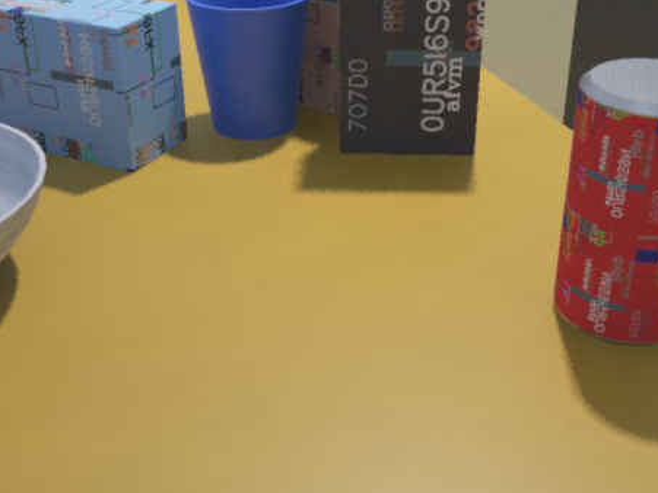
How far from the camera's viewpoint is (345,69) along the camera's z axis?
606mm

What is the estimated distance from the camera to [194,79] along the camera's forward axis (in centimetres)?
76.4

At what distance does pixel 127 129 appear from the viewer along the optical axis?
1.957 feet

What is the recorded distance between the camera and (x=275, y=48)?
2.034ft

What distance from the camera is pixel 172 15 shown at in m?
0.611

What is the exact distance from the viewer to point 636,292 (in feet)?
1.400

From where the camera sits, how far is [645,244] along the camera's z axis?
41.4 cm
